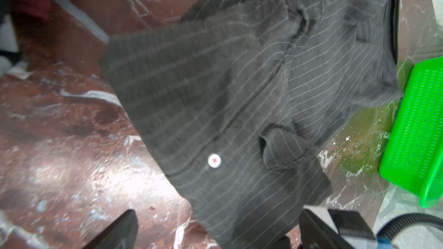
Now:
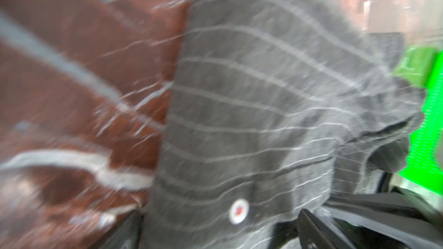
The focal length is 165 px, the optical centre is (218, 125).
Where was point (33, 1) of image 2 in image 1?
[106, 15]
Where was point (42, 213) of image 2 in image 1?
[95, 127]
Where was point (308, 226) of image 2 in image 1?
on the gripper
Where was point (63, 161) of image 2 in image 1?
[109, 99]
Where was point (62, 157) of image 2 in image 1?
[108, 96]
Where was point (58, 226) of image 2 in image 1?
[102, 138]
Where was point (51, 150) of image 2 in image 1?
[104, 92]
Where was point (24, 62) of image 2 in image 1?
[98, 44]
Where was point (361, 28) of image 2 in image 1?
hidden
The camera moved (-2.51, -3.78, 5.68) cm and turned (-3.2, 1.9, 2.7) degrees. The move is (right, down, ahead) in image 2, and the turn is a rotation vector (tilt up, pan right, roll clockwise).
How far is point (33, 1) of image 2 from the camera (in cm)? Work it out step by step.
Match in image 1: (106, 15)
Lens distortion: small, but non-square pixels can throw off triangulation
Depth by eye ≈ 5.9 cm
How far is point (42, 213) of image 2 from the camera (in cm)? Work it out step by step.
Match in image 1: (95, 127)
Lens distortion: small, but non-square pixels can throw off triangulation
Depth by eye ≈ 7.3 cm
